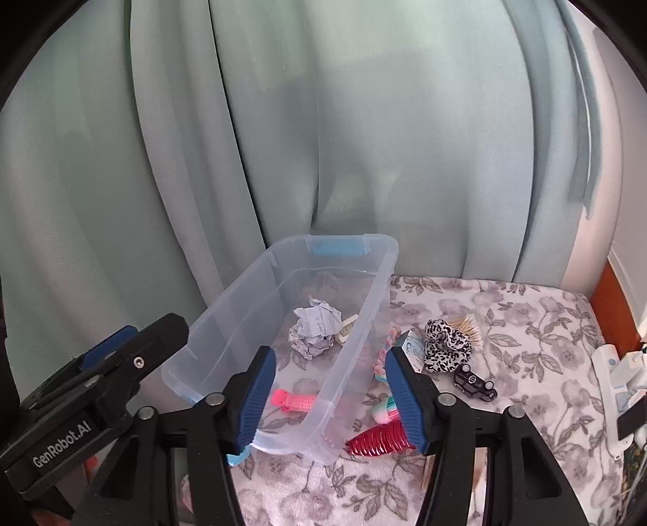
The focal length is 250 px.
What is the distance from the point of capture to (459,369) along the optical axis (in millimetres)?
288

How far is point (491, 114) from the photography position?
216 mm

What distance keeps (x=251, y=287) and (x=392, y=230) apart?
252 mm

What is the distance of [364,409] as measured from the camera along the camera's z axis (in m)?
0.311

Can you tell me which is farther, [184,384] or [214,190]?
[214,190]

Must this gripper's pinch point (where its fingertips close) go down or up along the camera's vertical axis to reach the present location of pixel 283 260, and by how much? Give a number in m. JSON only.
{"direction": "up", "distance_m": 0.079}

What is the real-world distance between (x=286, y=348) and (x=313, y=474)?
23.2cm

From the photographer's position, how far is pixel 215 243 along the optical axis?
1.225ft

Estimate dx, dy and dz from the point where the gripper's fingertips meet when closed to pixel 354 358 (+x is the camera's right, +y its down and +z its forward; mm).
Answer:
(22, 24, 71)

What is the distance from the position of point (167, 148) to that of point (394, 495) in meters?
0.518

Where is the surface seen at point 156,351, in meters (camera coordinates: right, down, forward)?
(-0.080, 0.031, 0.095)

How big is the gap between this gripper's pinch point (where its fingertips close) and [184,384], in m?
0.175

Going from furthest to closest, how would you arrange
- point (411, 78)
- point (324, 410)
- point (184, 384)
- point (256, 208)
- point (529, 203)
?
point (256, 208)
point (529, 203)
point (411, 78)
point (184, 384)
point (324, 410)

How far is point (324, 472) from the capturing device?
24.8 centimetres

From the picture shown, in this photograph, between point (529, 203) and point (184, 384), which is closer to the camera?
point (184, 384)

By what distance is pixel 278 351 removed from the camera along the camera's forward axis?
1.439 feet

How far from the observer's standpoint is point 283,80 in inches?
11.67

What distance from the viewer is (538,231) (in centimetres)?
30.3

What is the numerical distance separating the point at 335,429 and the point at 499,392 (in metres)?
0.231

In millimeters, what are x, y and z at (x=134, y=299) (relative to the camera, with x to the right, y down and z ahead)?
(-301, 22, 303)

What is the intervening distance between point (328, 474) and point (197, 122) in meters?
0.519

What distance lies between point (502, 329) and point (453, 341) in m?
0.144

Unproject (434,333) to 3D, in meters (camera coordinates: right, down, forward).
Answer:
(0.141, 0.063, 0.303)

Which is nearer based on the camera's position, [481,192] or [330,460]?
[330,460]

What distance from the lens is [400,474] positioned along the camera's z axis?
22.3 centimetres

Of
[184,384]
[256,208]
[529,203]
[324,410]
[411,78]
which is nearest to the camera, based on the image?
[324,410]

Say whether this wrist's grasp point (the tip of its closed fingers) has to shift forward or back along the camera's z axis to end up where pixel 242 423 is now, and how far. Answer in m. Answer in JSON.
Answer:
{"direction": "back", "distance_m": 0.058}
